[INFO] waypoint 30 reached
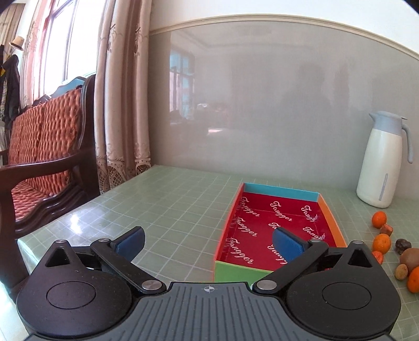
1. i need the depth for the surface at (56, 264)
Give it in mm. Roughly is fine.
65 mm
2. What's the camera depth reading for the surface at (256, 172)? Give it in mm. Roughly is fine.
622 mm
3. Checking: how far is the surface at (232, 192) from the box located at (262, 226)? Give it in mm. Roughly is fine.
154 mm
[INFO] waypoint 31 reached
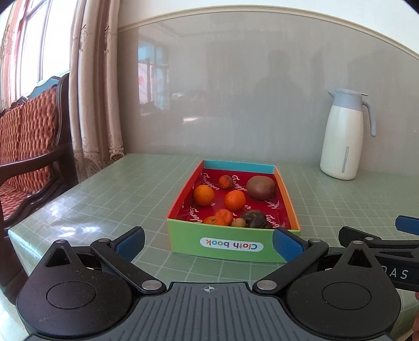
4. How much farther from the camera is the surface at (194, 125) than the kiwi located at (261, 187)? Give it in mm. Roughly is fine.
288 mm
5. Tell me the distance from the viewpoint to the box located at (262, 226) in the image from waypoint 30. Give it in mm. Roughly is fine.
344 mm
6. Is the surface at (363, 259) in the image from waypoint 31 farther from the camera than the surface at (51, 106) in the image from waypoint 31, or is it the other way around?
the surface at (51, 106) in the image from waypoint 31
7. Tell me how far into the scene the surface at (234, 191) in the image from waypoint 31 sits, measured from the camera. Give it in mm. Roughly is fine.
345 mm
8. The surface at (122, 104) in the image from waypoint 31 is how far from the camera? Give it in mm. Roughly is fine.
682 mm
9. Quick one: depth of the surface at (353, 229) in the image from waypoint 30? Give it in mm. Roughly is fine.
317 mm
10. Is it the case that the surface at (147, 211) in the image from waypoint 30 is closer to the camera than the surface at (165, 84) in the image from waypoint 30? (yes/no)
yes
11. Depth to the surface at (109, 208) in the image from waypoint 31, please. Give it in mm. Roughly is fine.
348 mm
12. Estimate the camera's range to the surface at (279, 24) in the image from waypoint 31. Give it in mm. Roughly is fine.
453 mm
